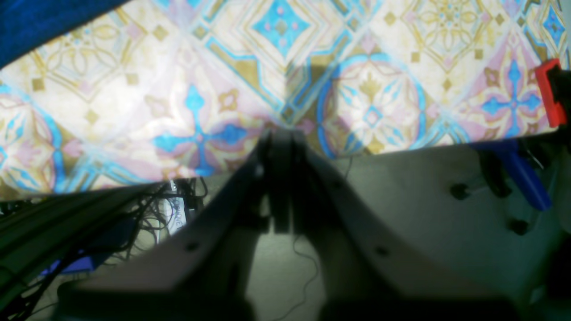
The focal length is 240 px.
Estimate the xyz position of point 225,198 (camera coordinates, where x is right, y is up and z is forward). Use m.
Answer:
(-0.019, -0.012, 0.077)

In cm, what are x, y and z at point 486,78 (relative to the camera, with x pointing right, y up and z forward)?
(16.0, 6.6, 19.3)

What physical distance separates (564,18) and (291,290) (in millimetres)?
1185

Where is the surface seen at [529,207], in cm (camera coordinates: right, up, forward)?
(121.0, -22.9, 119.6)

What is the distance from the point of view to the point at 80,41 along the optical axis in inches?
5.65

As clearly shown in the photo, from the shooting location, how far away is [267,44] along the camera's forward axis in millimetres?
162

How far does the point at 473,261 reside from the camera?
46.97 inches

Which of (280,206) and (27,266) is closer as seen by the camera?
(280,206)

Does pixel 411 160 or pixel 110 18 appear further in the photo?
pixel 411 160

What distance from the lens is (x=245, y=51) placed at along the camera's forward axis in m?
0.16

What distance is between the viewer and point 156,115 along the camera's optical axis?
0.512 feet

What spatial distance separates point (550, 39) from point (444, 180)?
1030 mm

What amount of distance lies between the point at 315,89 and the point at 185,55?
0.09 m

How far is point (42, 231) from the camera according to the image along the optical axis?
0.29 m

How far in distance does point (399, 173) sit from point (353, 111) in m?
0.98

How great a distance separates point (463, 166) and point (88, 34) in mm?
1319

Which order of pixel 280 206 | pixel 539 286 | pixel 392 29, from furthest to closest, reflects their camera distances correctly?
pixel 539 286 → pixel 392 29 → pixel 280 206

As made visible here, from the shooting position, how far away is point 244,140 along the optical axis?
16.8 centimetres

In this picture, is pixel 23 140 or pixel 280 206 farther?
pixel 23 140

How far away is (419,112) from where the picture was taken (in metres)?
0.19

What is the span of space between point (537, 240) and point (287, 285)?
51.62 inches

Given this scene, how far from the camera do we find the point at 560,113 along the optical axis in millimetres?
210

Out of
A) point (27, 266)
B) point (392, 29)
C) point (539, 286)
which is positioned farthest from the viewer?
point (539, 286)
